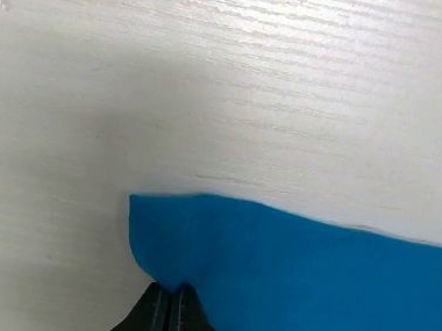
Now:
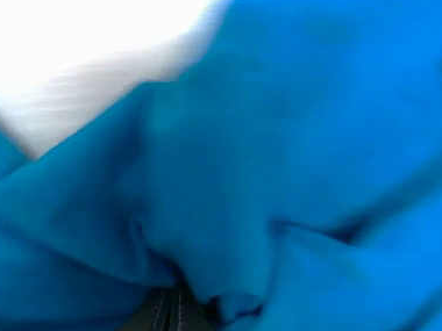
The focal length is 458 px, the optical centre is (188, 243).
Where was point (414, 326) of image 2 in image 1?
out of view
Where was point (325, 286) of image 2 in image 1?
out of view
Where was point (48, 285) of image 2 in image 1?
out of view
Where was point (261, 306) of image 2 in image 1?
out of view
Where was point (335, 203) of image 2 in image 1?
out of view
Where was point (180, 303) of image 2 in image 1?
on the gripper
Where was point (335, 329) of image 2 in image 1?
out of view
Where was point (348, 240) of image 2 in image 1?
out of view
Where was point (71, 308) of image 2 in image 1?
out of view
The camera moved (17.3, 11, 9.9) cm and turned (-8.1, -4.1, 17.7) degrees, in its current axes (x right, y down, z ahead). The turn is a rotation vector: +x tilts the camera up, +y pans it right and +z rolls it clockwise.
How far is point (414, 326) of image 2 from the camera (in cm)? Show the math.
In image 1: out of view, so can't triangulate
Estimated depth ≈ 16.3 cm
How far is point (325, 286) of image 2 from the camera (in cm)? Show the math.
In image 1: out of view, so can't triangulate
Estimated depth ≈ 15.3 cm
